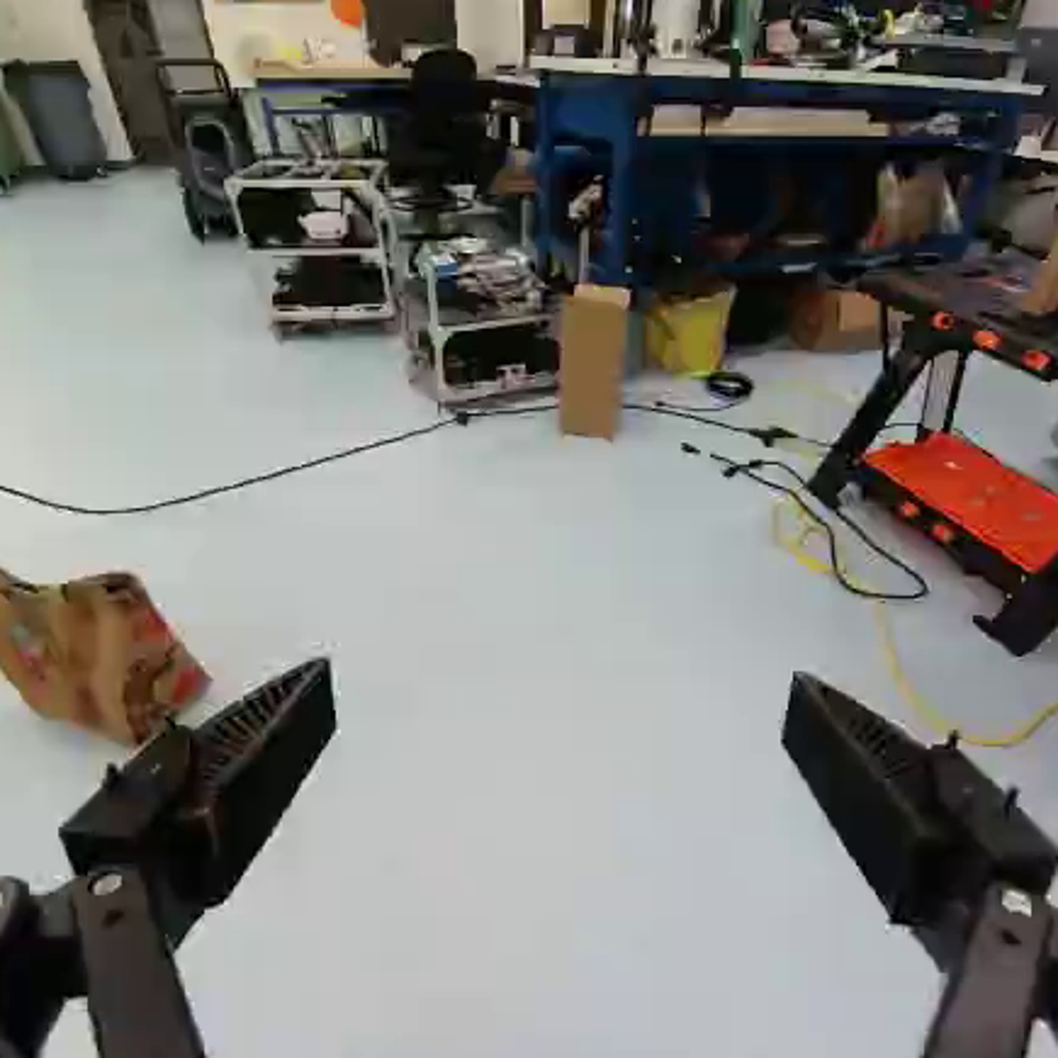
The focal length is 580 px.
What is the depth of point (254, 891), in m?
0.94
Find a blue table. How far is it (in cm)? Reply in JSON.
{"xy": [781, 137], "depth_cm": 198.2}
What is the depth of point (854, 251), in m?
2.61
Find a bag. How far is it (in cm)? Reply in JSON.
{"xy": [76, 648], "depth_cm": 108.1}
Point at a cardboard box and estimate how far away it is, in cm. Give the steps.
Pixel: (589, 363)
Edge pixels: (591, 436), (595, 285)
Apparent size = sqrt((595 - 591)^2 + (436 - 285)^2) = 151 px
Physical size: about 48.0 cm
Distance = focal length * physical size / apparent size = 580 * 48.0 / 151 = 184.4 cm
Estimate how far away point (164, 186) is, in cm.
557.7
